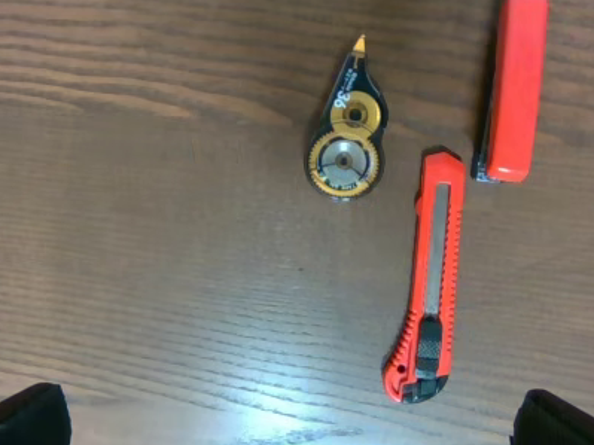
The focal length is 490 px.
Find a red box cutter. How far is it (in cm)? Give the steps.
Position in the image: (422, 359)
Endpoints: (410, 402), (457, 158)
Span in the image = sqrt((457 - 410)**2 + (402 - 158)**2) = 248 px
Actual span ~ 14.6 cm
Depth = focal length * actual span / span in the image = 490 * 14.6 / 248 = 28.8 cm
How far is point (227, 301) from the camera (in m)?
0.303
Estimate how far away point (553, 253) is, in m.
0.286
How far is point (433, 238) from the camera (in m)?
0.283
